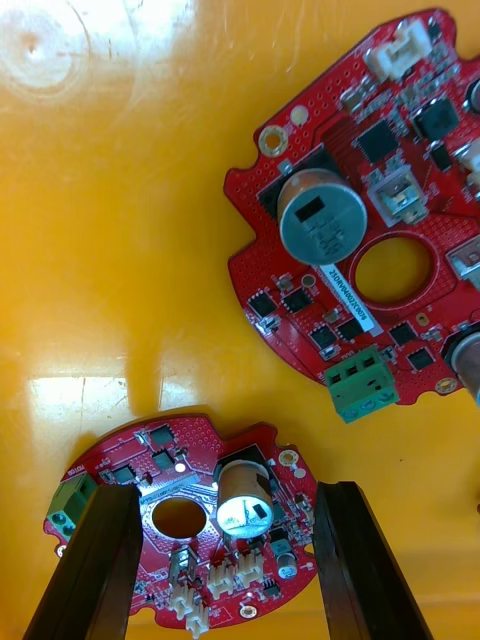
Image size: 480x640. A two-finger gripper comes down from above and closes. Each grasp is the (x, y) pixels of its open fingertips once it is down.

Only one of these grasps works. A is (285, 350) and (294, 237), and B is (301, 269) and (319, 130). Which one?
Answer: B

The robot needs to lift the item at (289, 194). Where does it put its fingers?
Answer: [[231, 240], [409, 167]]

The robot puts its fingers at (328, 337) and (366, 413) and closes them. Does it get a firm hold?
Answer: Yes

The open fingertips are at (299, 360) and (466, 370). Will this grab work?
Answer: No

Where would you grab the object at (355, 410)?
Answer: [[298, 411], [430, 331]]

